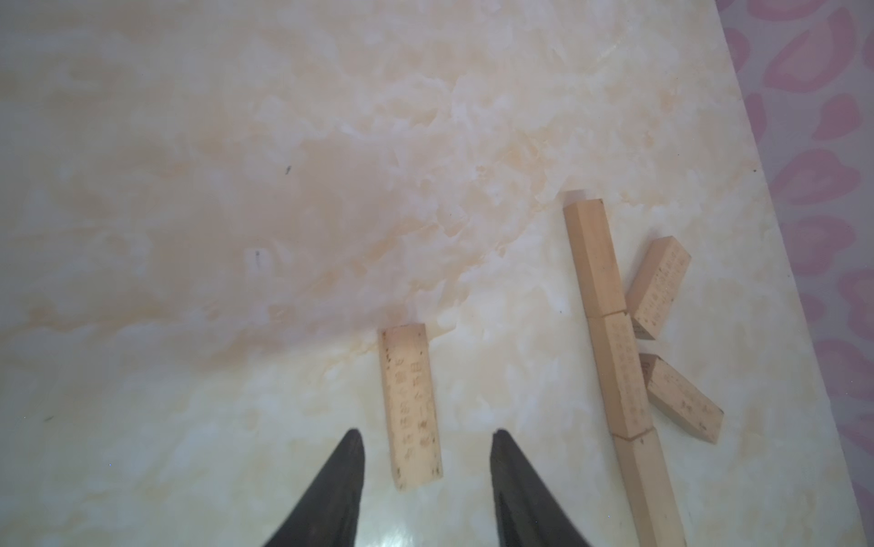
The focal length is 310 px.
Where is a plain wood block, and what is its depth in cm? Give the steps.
Pixel: (653, 289)
Endpoints: (635, 334), (675, 239)
Size in the image = √((675 − 635)² + (334 − 239)²) = 103 px
Physical size ≈ 7.9 cm
Distance = focal length × physical size / size in the image = 310 × 7.9 / 103 = 23.8 cm
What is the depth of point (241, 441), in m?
0.15
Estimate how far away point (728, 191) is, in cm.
28.9
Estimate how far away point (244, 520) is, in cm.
14.3
